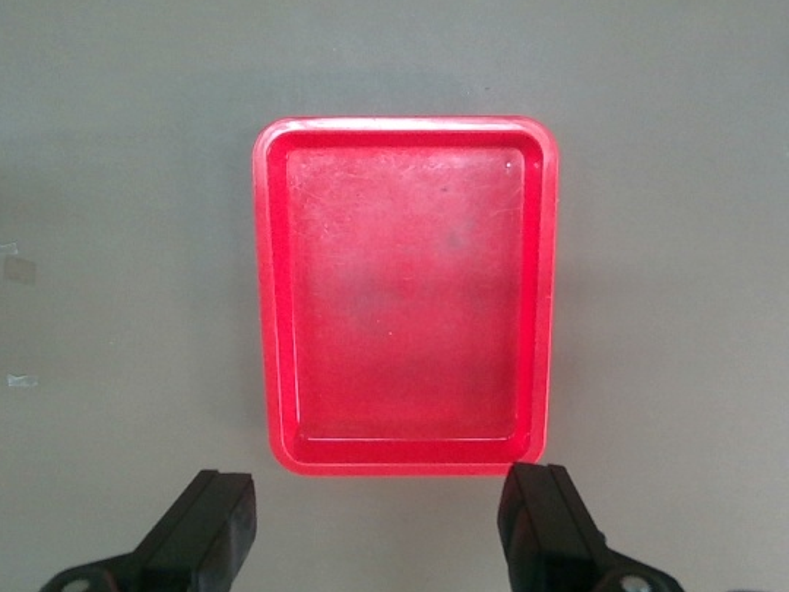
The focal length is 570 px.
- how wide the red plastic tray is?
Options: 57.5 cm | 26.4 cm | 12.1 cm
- 26.4 cm
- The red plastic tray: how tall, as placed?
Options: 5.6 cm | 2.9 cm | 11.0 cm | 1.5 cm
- 2.9 cm
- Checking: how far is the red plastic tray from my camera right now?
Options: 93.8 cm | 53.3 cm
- 53.3 cm
